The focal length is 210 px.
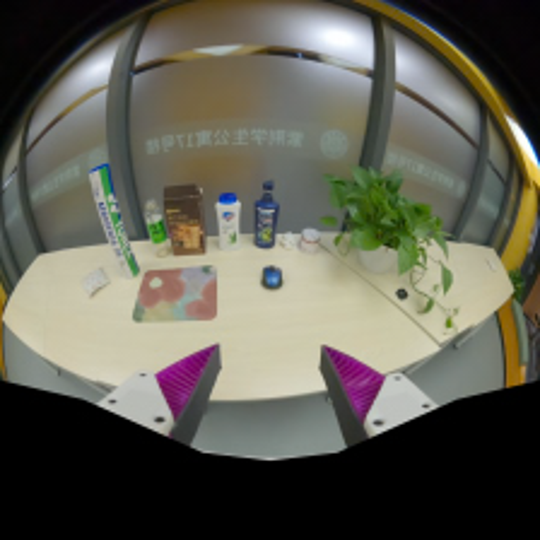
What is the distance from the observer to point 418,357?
0.46 meters

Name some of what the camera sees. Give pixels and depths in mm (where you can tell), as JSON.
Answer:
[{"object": "white bottle", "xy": [230, 218], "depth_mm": 649}, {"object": "small blue mouse", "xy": [273, 280], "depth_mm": 604}, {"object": "brown box", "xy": [186, 213], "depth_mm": 596}, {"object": "leafy potted plant", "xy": [394, 230]}, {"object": "dark blue bottle", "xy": [268, 215], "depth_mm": 664}, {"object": "green bottle", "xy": [160, 232], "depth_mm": 629}]

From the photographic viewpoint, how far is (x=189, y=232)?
64.4cm

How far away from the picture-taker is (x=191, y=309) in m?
0.54

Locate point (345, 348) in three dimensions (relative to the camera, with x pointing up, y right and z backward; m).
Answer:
(-0.202, 0.193, -0.490)

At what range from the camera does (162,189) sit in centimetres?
73.0

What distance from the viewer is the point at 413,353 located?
471 millimetres

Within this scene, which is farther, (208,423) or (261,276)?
(208,423)

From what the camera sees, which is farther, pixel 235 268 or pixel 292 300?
pixel 235 268

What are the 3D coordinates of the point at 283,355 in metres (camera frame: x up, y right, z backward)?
(-0.204, 0.031, -0.472)

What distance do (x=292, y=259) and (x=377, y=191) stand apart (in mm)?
362

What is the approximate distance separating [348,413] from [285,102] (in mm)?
816

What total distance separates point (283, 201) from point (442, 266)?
26.00 inches

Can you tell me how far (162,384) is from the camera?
9.3cm

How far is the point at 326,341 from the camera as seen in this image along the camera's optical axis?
1.657 ft

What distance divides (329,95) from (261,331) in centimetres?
82.8

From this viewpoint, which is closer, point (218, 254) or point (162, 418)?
point (162, 418)

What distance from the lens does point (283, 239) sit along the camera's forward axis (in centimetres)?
76.5
